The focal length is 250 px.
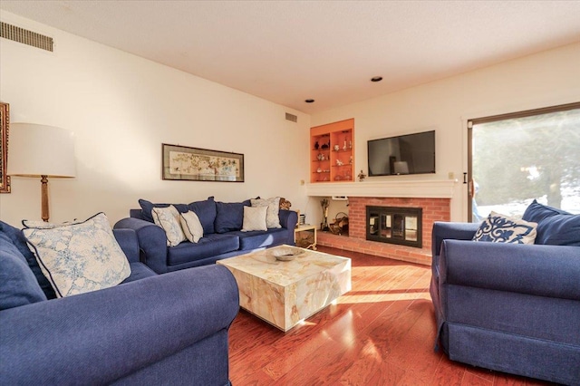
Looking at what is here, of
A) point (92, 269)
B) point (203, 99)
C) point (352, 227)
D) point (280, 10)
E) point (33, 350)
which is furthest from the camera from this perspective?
point (352, 227)

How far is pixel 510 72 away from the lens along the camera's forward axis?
3.26 m

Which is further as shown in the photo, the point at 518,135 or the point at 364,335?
the point at 518,135

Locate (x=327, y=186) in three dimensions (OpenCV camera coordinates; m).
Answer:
(0.75, -0.14, 5.03)

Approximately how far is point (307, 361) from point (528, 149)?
146 inches

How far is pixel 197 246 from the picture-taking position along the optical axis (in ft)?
8.87

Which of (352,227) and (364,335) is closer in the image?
(364,335)

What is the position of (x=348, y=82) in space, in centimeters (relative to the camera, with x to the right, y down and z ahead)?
(90, -169, 386)

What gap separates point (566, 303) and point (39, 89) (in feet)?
14.1

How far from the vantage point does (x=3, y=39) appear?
7.51 ft

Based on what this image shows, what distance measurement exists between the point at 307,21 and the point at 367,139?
8.51 ft

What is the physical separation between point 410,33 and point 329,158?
116 inches

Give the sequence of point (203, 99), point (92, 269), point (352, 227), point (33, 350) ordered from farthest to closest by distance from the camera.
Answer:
point (352, 227) → point (203, 99) → point (92, 269) → point (33, 350)

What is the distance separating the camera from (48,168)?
6.50 ft

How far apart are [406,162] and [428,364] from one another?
3.21m

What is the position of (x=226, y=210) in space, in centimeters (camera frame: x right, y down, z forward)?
(-88, 24, 346)

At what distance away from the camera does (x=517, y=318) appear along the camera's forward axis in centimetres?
128

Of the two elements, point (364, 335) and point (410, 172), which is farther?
point (410, 172)

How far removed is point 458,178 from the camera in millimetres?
3641

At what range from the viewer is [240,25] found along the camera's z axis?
2.51 m

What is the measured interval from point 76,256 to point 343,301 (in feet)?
6.45

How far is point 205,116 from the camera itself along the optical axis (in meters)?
3.76

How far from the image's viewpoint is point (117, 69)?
9.64 ft
